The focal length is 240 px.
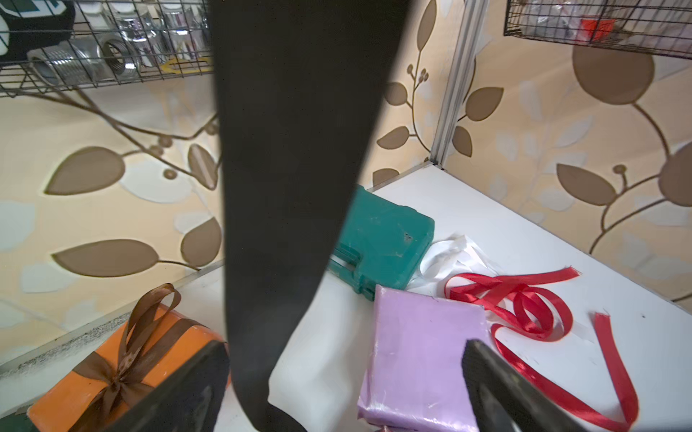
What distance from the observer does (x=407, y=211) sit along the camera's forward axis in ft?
1.543

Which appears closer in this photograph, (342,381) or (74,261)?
(342,381)

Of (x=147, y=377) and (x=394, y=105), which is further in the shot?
(x=394, y=105)

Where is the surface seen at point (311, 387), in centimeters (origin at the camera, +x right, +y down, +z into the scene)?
(-4.4, 21.2, 31.7)

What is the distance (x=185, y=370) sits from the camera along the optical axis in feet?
0.248

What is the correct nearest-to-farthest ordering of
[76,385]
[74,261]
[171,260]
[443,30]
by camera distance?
[76,385], [74,261], [171,260], [443,30]

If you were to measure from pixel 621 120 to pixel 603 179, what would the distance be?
103 millimetres

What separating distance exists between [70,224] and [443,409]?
0.503m

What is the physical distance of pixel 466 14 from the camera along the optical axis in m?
0.523

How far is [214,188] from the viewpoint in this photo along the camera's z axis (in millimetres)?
409

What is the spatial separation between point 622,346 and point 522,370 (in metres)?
0.161

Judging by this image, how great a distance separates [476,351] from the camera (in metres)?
0.085

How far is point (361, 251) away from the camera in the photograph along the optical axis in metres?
0.405

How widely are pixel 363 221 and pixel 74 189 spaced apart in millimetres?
410

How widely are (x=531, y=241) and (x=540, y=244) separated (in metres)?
0.016

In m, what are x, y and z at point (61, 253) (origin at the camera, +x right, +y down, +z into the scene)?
(-0.393, 0.050, 0.333)

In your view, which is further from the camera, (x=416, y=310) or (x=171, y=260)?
(x=171, y=260)

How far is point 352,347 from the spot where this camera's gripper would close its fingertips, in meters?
0.286

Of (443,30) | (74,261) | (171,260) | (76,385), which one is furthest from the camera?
(443,30)

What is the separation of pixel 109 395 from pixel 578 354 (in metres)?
0.570

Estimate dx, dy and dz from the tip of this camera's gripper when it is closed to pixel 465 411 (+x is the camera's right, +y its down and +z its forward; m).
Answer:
(0.118, 0.129, 0.140)

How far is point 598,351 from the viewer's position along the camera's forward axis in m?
0.341

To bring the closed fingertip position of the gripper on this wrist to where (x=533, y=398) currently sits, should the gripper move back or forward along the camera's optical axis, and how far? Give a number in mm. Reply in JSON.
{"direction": "back", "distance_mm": 31}

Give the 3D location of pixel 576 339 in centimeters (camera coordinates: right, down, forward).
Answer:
(33.9, 17.0, 35.3)

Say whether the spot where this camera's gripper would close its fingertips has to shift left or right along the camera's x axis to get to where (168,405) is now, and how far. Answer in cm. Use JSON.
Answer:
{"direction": "left", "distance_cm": 4.8}

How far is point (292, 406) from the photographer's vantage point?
303 mm

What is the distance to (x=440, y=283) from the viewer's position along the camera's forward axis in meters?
0.422
